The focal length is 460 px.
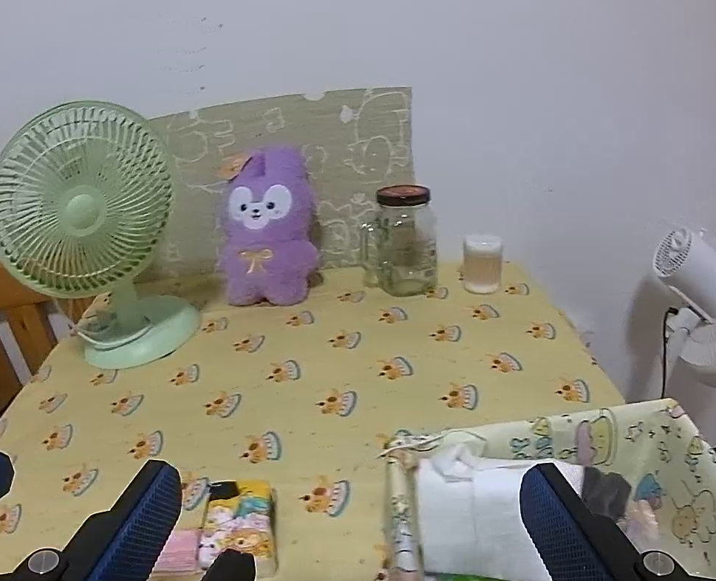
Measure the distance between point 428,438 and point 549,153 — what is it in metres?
0.591

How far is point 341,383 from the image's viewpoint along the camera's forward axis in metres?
0.457

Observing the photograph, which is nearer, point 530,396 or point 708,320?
point 530,396

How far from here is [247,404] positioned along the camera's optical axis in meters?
0.434

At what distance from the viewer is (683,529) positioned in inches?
7.86

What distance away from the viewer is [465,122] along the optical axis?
648mm

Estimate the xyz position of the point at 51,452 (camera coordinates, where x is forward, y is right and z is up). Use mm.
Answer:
(370, -318, -158)

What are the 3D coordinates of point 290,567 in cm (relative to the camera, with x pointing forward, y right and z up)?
(26.5, -4.6, -18.6)

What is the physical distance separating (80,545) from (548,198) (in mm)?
756

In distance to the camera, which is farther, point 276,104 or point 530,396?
point 276,104

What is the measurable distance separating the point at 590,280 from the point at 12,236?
0.874 m

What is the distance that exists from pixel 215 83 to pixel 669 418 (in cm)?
67.7

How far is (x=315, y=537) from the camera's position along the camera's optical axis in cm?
28.9

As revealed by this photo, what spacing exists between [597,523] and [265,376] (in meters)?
0.429

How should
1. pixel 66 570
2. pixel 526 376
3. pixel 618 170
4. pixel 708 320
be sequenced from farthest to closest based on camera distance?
1. pixel 618 170
2. pixel 708 320
3. pixel 526 376
4. pixel 66 570

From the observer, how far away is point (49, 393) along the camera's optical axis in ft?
1.532

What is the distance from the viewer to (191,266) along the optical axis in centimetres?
72.6

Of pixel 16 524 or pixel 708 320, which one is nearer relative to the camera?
pixel 16 524

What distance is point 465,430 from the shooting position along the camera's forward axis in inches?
9.44

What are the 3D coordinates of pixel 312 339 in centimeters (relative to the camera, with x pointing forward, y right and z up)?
(54.2, -5.4, -5.8)

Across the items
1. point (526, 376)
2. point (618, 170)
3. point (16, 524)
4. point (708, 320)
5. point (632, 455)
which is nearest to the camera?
point (632, 455)

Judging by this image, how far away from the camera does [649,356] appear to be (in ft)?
2.742

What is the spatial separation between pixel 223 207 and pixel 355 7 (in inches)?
13.99
